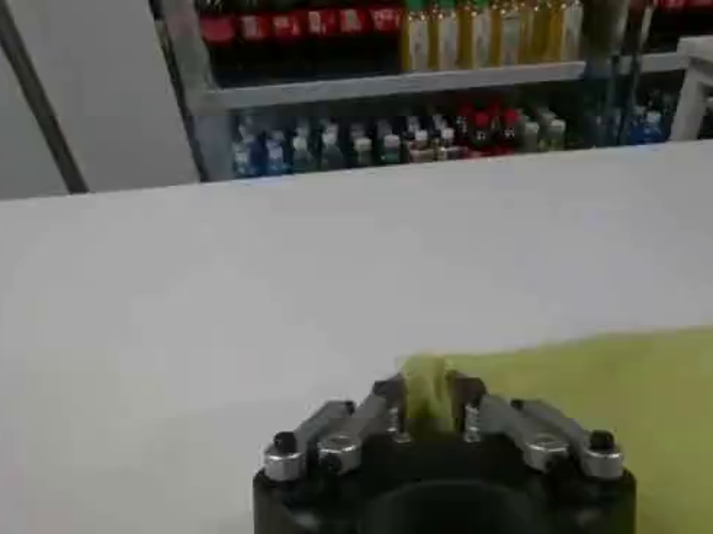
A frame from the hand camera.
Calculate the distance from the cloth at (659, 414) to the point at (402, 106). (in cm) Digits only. 126.2
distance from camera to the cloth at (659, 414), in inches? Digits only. 8.0
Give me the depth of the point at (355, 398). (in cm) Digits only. 23.5
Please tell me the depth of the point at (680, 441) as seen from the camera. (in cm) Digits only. 19.0
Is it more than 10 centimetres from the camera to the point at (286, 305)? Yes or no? yes
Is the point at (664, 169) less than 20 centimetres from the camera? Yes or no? no
